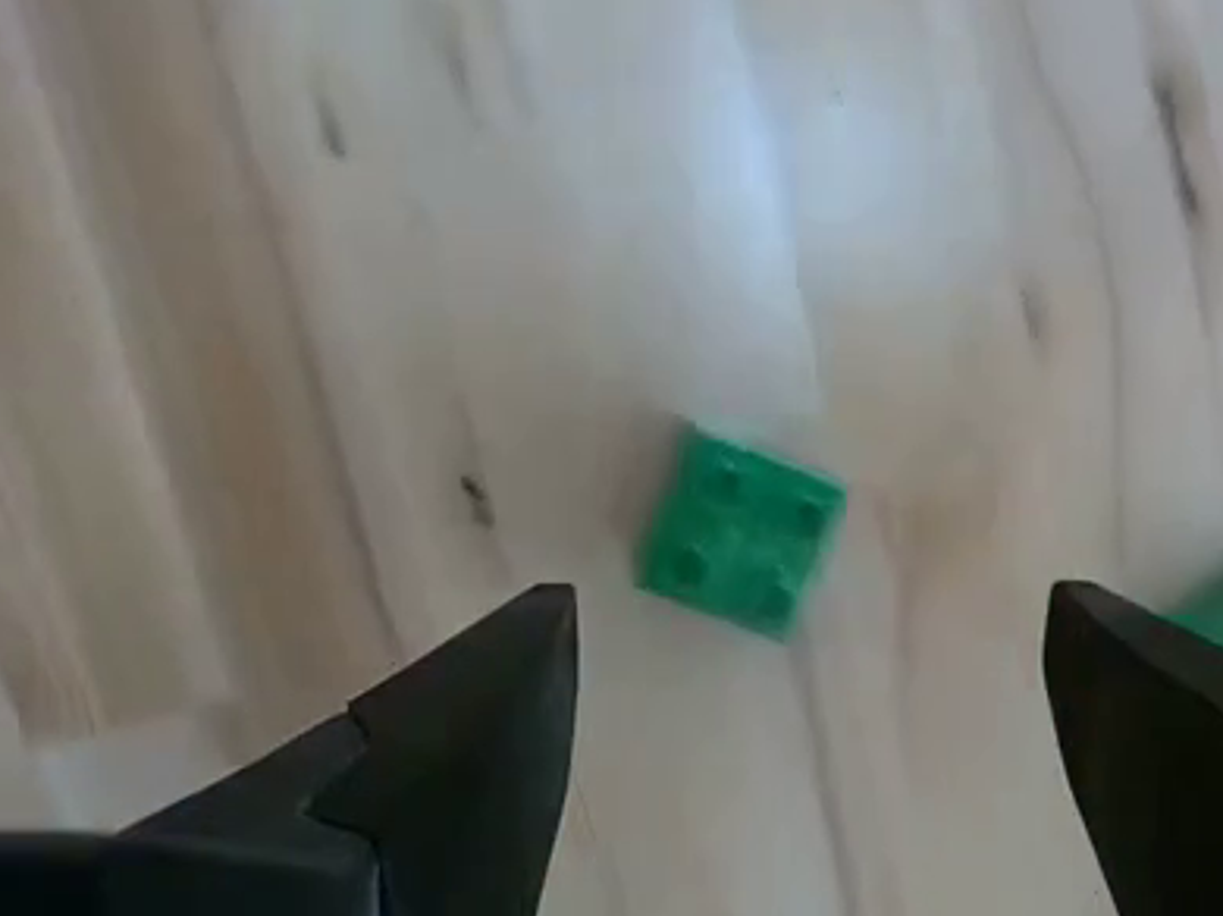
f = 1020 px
### Hey, how wide's the green studded plastic brick at <747, 516>?
approximately 3.1 cm

